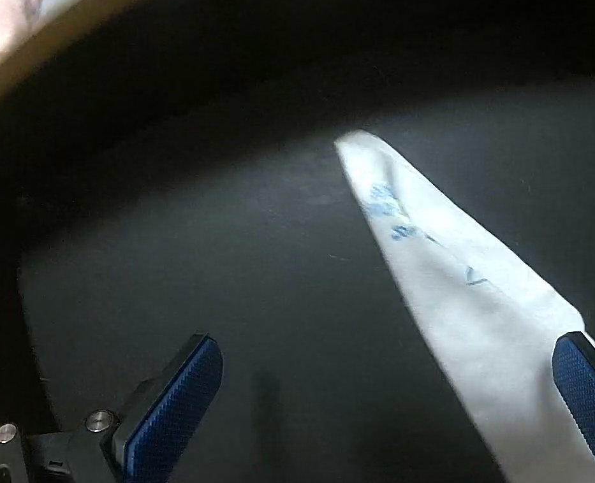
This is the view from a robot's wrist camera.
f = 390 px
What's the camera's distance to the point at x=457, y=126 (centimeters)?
14.6 cm
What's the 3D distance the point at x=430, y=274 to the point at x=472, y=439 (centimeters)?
6.8 cm
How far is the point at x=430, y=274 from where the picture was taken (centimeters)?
13.7 cm
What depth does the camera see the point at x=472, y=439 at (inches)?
5.0 in
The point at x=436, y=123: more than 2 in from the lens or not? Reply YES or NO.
YES
